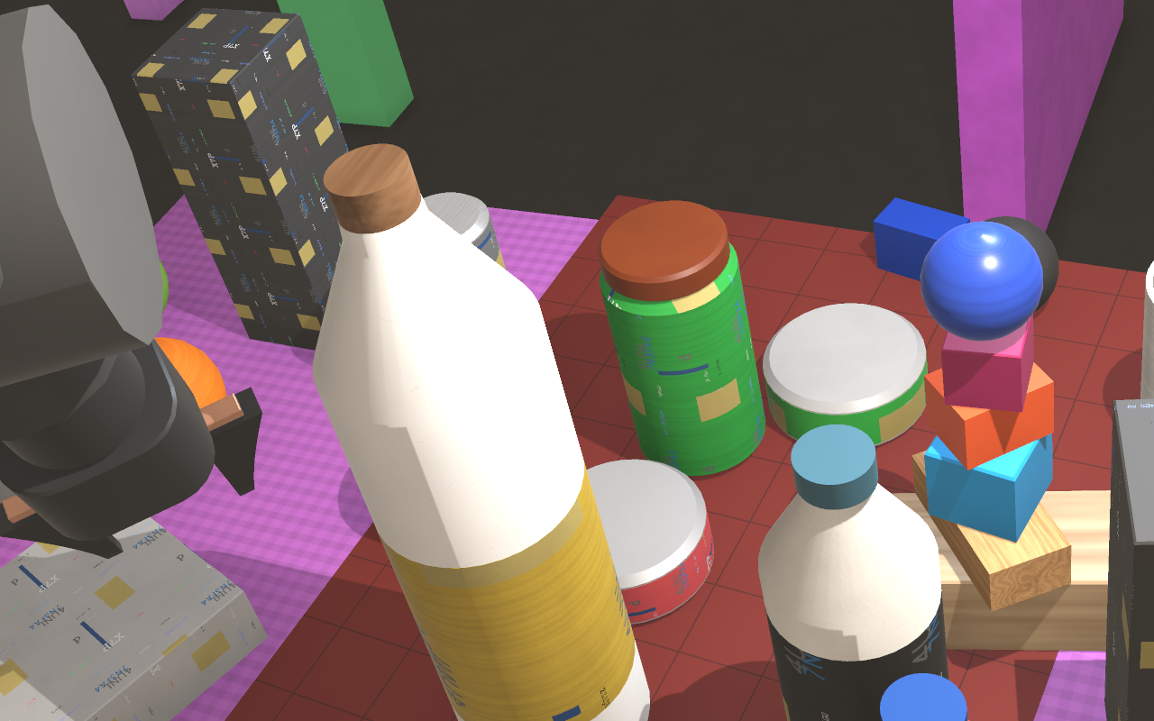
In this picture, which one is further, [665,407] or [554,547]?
[665,407]

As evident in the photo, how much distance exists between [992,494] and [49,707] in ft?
1.469

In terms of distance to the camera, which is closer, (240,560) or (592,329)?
(240,560)

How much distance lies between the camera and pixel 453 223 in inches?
31.93

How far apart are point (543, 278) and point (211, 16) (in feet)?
0.823

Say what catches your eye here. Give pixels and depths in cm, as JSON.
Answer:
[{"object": "ball", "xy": [981, 281], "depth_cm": 58.4}, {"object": "cube", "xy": [988, 370], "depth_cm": 61.4}]

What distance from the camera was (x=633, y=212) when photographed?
2.566ft

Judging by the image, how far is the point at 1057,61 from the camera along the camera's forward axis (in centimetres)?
206.3

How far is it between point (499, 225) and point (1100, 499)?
18.17 inches

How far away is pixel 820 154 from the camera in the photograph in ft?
7.872

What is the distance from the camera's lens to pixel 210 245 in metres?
0.947

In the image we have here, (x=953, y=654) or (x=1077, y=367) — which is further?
(x=1077, y=367)

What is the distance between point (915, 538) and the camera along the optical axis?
58.4 centimetres

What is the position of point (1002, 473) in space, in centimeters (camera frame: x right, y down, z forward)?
(17.2, 4.6, 64.1)

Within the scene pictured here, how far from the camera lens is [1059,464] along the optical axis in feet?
2.579

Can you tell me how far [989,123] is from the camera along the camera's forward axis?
1.942m

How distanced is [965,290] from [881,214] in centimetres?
32.6

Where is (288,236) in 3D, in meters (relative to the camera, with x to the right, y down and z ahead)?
(-0.166, -0.071, 0.908)
